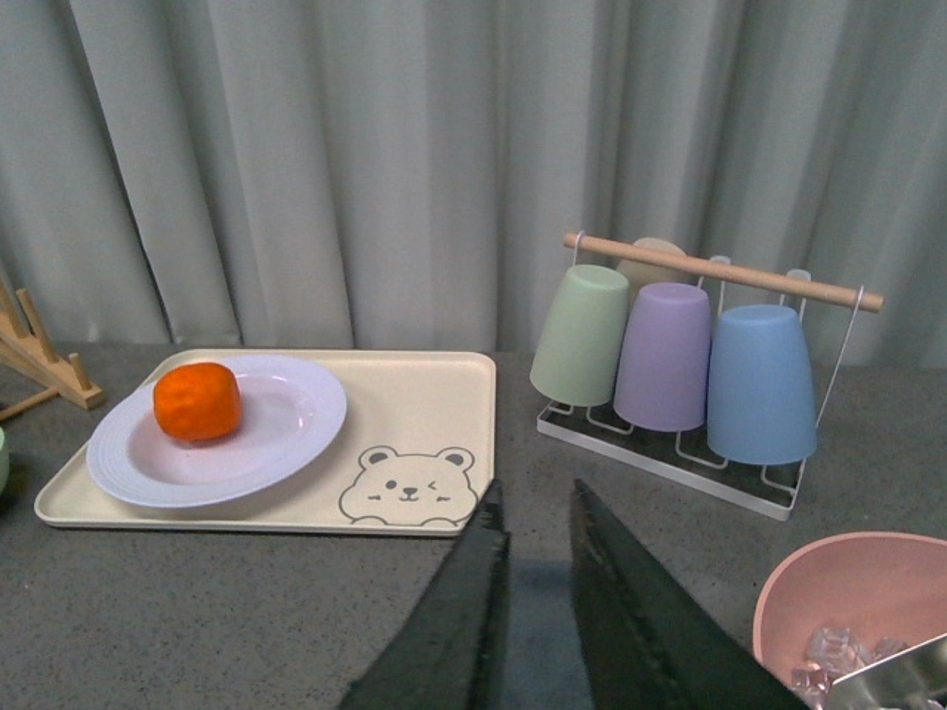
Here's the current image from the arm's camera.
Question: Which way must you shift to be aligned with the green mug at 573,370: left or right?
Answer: Right

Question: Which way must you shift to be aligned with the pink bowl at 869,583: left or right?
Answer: Right

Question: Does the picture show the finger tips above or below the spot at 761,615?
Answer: Above

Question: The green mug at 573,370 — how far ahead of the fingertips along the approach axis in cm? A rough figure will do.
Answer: 36cm

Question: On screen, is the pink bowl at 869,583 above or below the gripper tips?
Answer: Below

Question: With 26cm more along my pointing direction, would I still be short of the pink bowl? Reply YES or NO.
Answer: NO

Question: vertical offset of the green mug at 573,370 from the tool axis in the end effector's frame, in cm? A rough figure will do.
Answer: 19cm down

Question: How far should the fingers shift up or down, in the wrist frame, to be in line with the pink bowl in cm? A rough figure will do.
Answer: 20cm down

